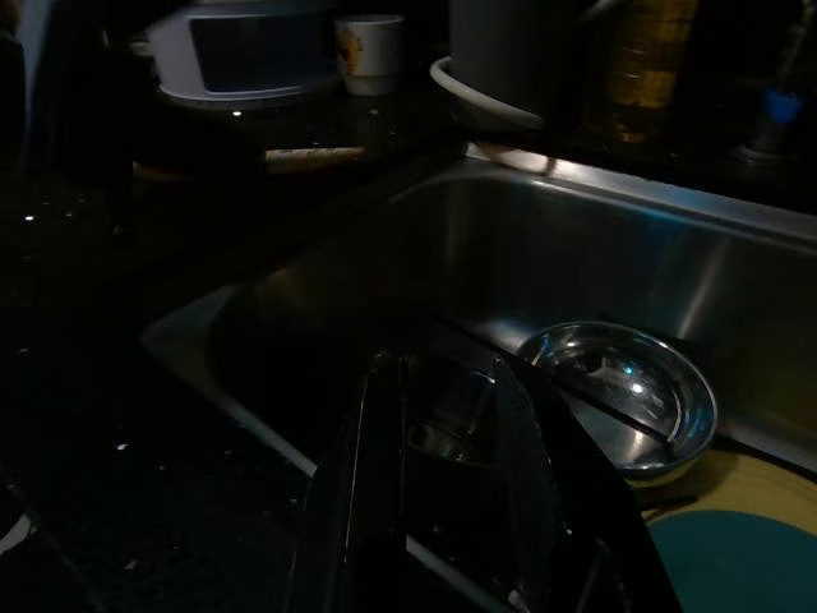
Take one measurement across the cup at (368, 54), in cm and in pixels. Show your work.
Real size ≈ 7.7 cm
Opposite edges: (338, 54), (401, 54)
Apparent size = 401 - 338 = 63 px
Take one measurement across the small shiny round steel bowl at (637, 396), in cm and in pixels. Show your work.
Real size ≈ 15.8 cm
Opposite edges: (574, 322), (693, 460)
Apparent size = √((693 - 574)² + (460 - 322)²) = 182 px
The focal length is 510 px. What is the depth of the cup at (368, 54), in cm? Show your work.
Distance from the camera = focal length · real size / apparent size = 510 · 7.7 / 63 = 62.3 cm
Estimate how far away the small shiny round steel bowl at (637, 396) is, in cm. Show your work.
Distance from the camera = focal length · real size / apparent size = 510 · 15.8 / 182 = 44.3 cm
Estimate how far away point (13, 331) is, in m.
0.26
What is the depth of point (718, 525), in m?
0.36
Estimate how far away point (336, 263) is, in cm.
43.2
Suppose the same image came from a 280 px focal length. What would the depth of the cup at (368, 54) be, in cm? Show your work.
Distance from the camera = focal length · real size / apparent size = 280 · 7.7 / 63 = 34.2 cm
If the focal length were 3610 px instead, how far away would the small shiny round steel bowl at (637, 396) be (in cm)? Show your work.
Distance from the camera = focal length · real size / apparent size = 3610 · 15.8 / 182 = 313.4 cm
